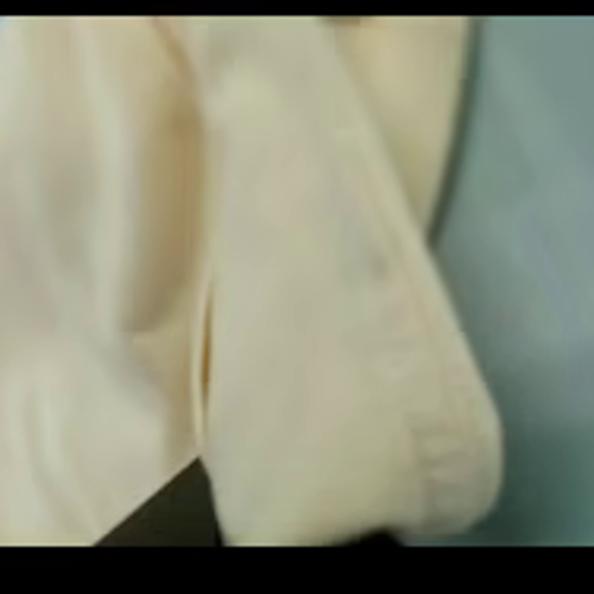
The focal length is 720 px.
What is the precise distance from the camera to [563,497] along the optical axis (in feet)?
0.449

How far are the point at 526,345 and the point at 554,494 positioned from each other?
2.8 centimetres

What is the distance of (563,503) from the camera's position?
13.7 centimetres

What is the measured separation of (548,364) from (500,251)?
2.2 cm

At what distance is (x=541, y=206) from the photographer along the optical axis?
130mm

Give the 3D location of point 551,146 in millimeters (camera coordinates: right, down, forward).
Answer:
(43, -25, 127)

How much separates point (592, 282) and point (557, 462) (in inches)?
1.34

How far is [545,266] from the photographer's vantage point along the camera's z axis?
0.132 metres

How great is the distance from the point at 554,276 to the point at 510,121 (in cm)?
2.8

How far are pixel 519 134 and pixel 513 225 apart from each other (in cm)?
1.6

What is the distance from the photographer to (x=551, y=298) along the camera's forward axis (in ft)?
0.433

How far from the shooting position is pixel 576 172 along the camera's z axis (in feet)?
0.412

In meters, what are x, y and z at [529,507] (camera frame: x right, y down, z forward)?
(0.044, 0.040, 0.141)

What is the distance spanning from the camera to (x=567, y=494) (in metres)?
0.136

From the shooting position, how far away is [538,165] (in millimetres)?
129

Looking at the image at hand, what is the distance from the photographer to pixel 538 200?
13.0cm

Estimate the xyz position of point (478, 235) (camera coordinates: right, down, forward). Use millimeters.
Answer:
(33, -11, 138)
